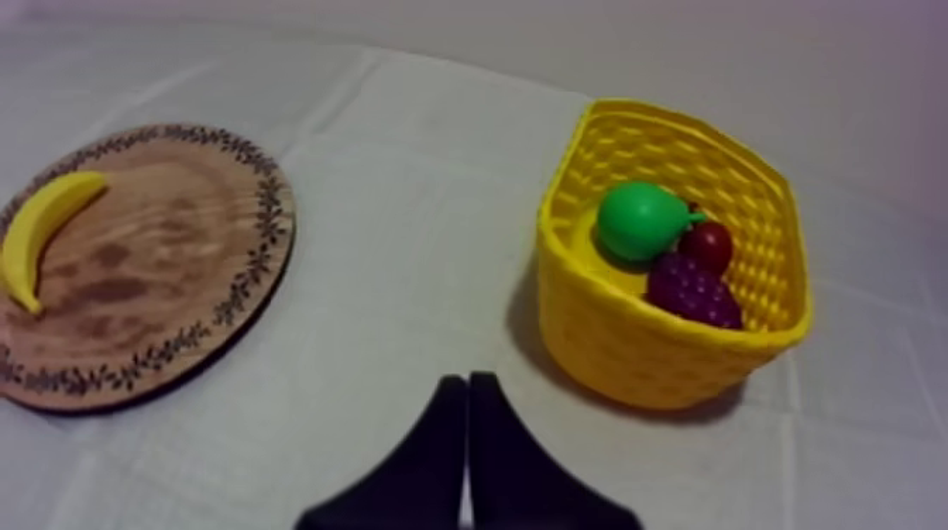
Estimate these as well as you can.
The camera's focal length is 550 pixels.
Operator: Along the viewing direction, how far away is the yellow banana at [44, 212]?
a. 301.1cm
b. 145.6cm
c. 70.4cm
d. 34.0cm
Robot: d.
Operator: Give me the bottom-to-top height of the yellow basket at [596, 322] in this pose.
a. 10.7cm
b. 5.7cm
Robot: a.
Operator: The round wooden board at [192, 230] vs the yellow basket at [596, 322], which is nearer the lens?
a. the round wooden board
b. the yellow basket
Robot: b.
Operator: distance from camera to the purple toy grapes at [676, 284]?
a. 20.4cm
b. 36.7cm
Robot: b.
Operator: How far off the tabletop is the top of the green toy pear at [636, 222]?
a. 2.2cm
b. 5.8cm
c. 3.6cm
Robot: b.
